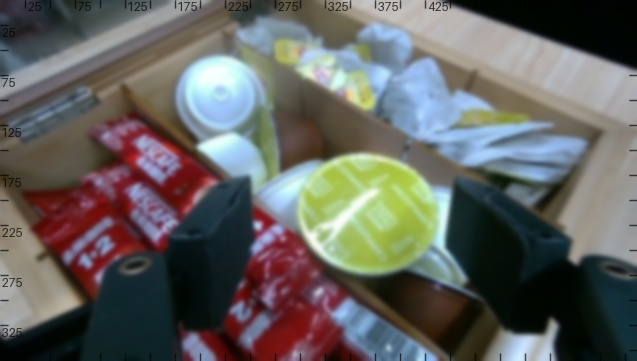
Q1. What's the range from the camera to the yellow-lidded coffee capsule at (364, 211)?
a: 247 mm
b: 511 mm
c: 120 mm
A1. c

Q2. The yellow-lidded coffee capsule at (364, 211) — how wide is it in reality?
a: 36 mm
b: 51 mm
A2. b

